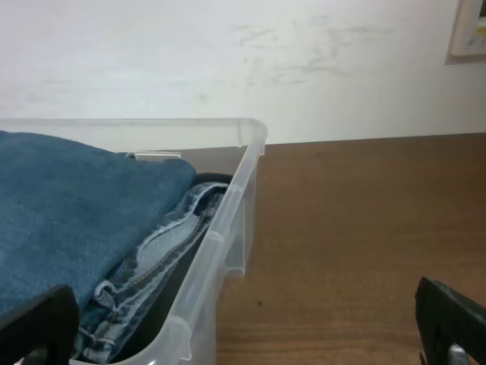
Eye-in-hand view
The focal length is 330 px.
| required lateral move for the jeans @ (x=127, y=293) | Left. |
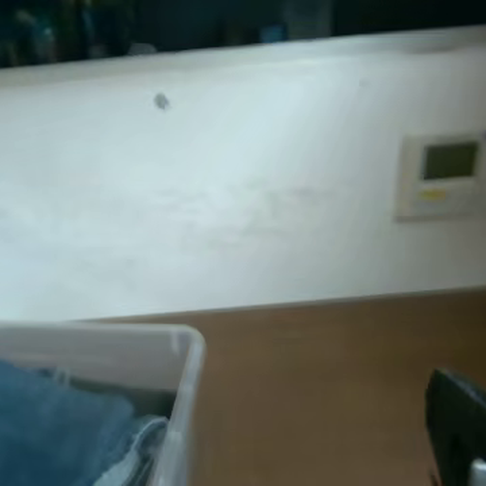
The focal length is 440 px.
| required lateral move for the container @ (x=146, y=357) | Left. |
